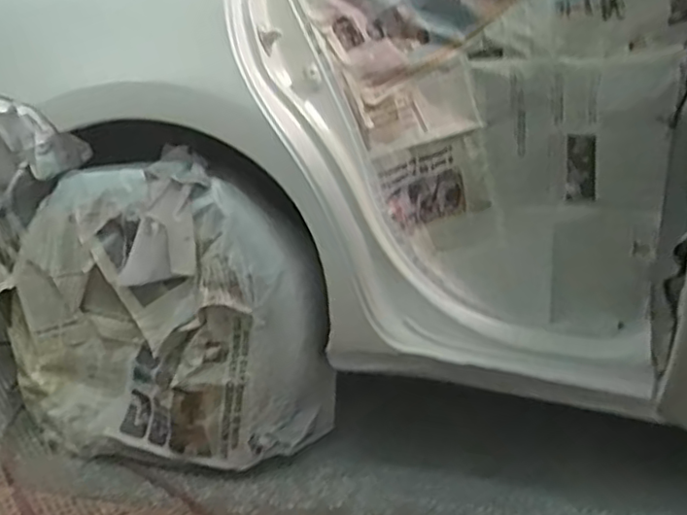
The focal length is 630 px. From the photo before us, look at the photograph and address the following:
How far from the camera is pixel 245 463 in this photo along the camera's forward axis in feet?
3.994

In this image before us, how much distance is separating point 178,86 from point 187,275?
0.356m

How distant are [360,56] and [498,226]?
446mm

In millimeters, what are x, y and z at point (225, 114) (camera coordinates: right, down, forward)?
(-211, -259, 1143)

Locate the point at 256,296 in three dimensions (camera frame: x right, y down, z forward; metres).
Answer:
(-0.155, 0.070, 1.139)

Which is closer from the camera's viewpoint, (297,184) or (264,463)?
(297,184)

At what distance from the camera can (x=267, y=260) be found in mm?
1161

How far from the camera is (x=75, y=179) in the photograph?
1.181 meters

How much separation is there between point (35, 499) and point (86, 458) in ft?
0.491

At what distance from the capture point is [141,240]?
1.163 metres

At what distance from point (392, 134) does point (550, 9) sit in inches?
15.82

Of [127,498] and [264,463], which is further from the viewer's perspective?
[264,463]

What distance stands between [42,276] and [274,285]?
443 mm

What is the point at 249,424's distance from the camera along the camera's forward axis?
1.191 metres

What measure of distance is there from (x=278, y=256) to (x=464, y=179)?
447 mm

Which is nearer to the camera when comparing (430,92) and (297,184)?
(297,184)

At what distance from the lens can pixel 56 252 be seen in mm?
1197

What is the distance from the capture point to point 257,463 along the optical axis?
48.88 inches

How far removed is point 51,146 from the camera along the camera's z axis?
117.5 cm

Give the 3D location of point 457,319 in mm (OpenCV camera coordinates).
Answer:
(215, 116, 1187)

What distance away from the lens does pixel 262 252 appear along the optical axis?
3.822ft
